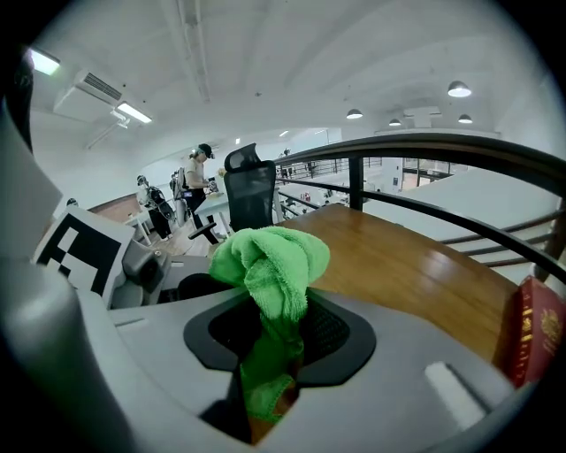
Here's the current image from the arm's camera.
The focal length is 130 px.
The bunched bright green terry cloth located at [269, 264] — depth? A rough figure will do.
Around 8 cm
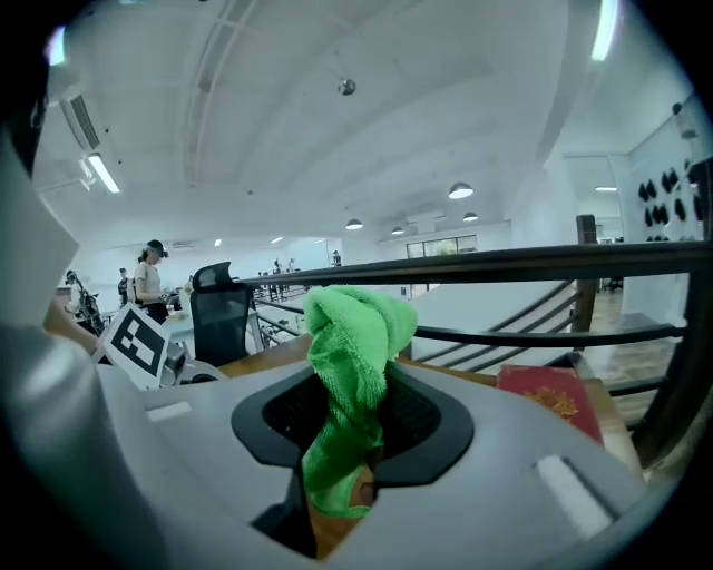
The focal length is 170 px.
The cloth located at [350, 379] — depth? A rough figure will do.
Around 8 cm
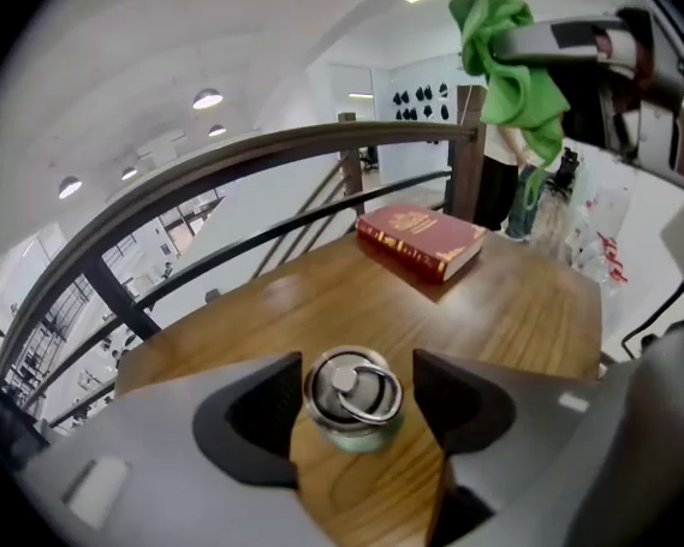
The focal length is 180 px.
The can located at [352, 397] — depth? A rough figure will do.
Around 7 cm
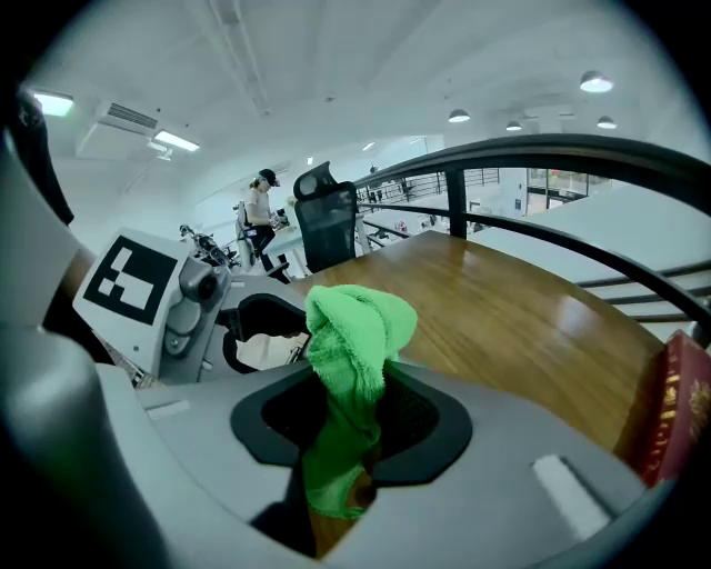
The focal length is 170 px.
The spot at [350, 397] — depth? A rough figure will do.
Around 8 cm
